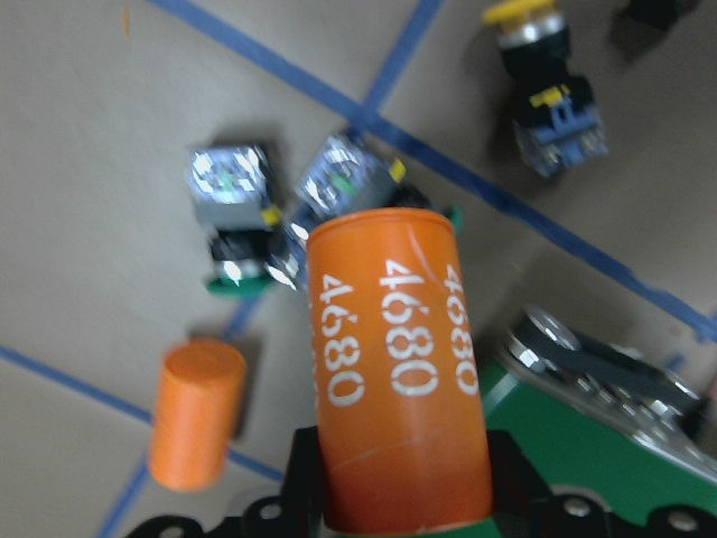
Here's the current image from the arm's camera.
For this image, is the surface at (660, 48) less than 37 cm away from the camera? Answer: yes
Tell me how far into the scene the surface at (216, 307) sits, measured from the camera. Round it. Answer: 31 cm
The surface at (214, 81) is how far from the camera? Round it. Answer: 26 cm
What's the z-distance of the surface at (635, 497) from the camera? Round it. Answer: 26 cm
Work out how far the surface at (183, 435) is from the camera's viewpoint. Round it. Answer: 29 cm
